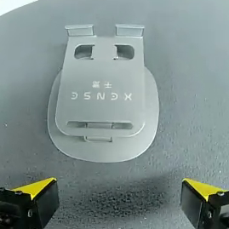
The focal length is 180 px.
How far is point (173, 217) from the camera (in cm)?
11.3
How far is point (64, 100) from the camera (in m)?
0.115
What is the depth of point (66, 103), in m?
0.115
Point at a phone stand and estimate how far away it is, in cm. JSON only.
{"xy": [101, 99], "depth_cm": 11.6}
